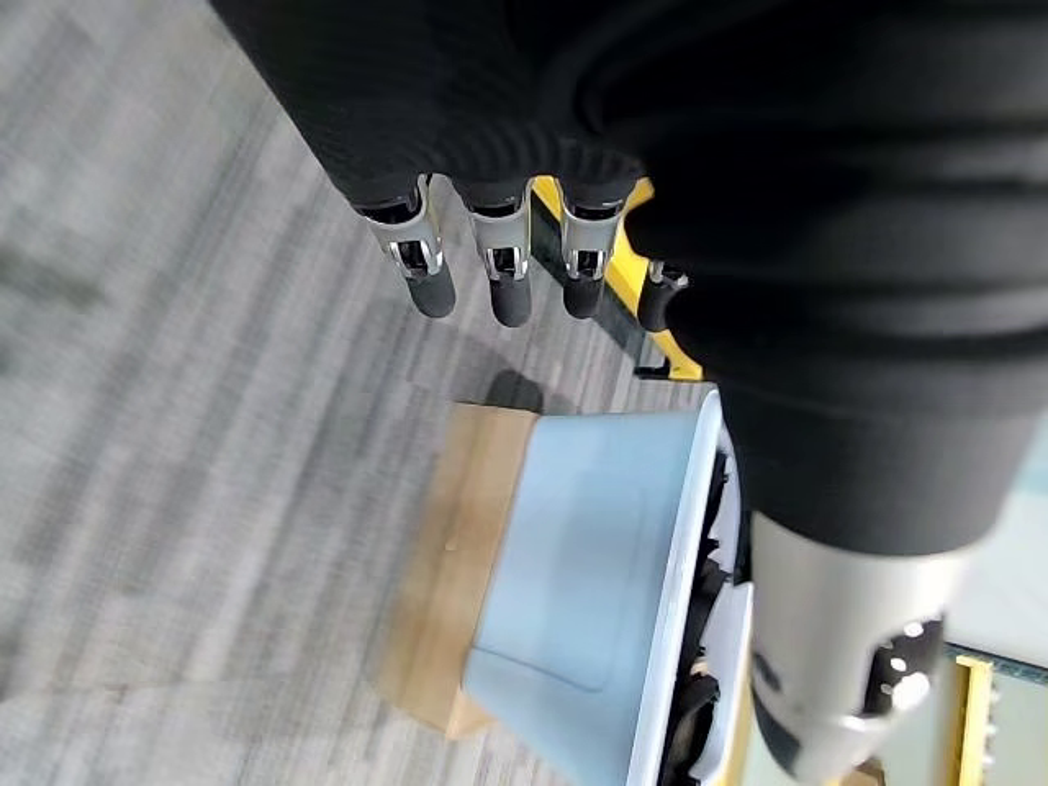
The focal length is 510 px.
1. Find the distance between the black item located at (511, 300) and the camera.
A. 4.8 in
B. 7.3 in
B.
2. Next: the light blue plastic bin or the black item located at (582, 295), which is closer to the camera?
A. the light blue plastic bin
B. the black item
B.
